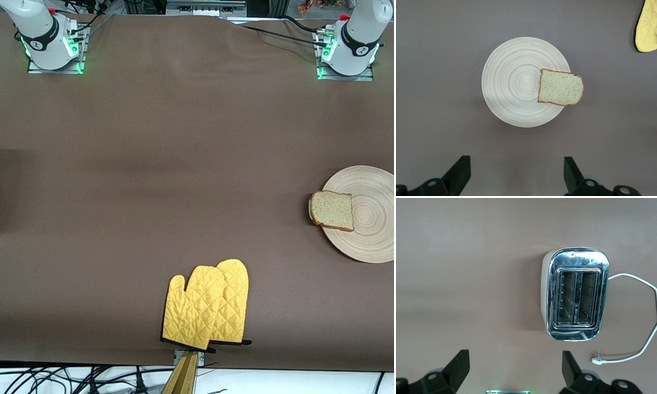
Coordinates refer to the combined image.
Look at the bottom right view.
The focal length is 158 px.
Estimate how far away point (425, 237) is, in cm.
52.7
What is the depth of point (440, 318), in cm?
59.9
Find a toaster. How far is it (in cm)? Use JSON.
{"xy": [577, 296], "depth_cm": 40.4}
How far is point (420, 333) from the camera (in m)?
0.61
